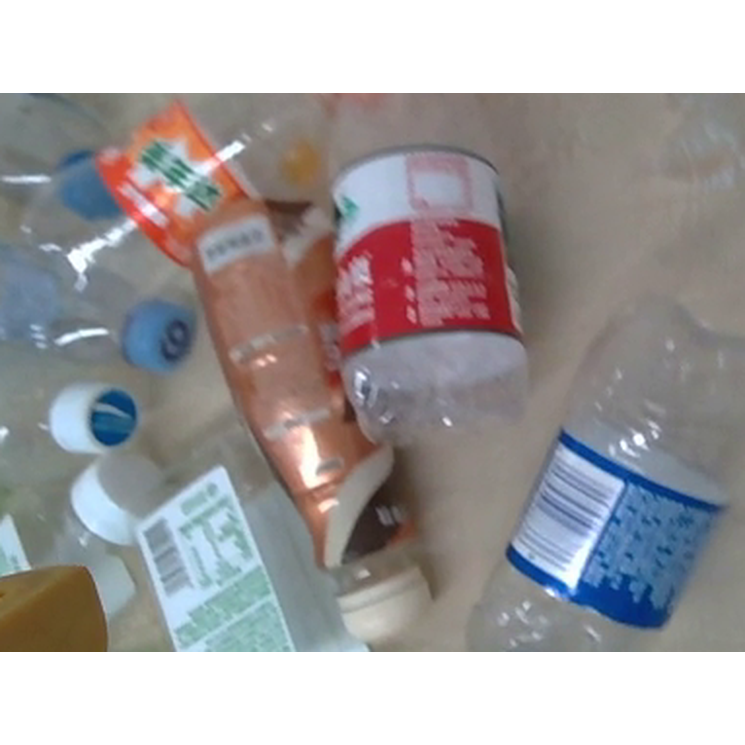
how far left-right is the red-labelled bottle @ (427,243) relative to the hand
1.9 centimeters to the left
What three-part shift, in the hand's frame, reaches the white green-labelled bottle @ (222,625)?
9.6 centimeters to the left, 15.0 centimeters down, 13.0 centimeters forward
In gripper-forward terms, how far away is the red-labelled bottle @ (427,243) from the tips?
15.9 centimeters
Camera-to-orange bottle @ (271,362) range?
27.0 centimeters
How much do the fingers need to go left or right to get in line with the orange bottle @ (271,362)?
7.6 centimeters to the left
